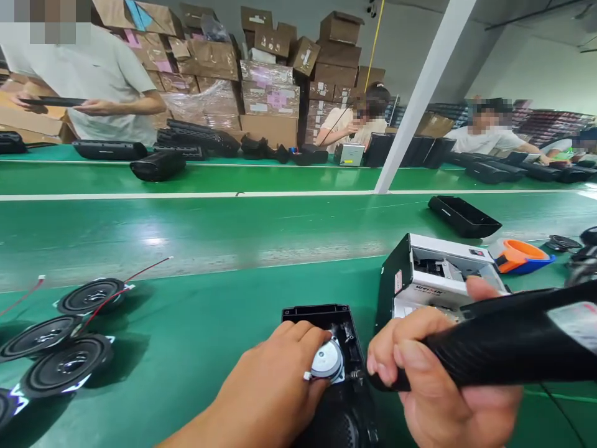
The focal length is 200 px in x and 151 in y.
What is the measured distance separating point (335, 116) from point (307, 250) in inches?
48.81

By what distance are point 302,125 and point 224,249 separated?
11.009 feet

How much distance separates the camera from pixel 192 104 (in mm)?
2558

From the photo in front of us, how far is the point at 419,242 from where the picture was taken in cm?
29.3

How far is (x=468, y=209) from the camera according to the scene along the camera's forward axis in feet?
1.903

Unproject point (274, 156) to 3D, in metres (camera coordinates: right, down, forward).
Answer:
(-0.126, -0.497, 1.098)

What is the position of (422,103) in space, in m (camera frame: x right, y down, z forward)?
(0.367, -0.474, 0.543)

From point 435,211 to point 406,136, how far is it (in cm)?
34.8

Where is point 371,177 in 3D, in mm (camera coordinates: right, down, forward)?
(463, -389, 1190)

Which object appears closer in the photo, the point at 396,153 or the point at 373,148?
the point at 396,153

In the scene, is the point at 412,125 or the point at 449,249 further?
the point at 412,125

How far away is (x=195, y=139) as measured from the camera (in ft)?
3.369

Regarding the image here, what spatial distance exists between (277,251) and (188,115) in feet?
10.623

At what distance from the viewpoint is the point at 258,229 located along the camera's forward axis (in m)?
0.536

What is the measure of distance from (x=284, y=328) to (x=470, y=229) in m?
0.632

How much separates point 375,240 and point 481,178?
3.457 ft

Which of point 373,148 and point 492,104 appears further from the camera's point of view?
point 492,104

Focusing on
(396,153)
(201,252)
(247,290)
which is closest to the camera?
(247,290)

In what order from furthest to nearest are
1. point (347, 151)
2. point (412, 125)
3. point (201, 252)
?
point (347, 151), point (412, 125), point (201, 252)

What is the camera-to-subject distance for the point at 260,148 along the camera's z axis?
110.2 centimetres

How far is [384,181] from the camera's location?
735 mm

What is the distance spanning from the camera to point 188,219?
0.583 meters

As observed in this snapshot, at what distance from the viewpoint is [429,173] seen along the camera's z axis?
1.230 metres
